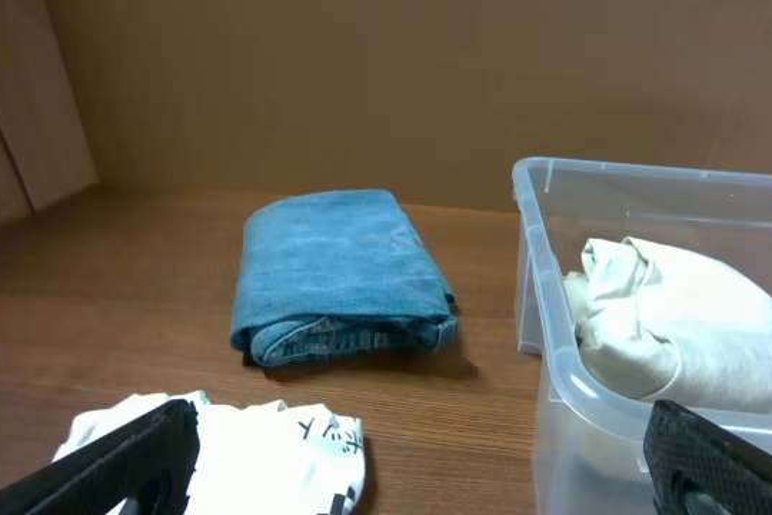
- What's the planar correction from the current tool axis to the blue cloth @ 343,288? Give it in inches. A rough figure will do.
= left by 2, down by 4
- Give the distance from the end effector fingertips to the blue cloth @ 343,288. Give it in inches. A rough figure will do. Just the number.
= 11
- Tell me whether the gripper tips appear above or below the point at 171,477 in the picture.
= above
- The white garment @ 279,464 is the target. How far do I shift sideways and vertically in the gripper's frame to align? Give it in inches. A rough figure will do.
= left by 3, down by 5
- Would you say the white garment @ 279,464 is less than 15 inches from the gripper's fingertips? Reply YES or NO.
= YES
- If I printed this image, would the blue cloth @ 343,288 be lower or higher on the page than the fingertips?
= higher
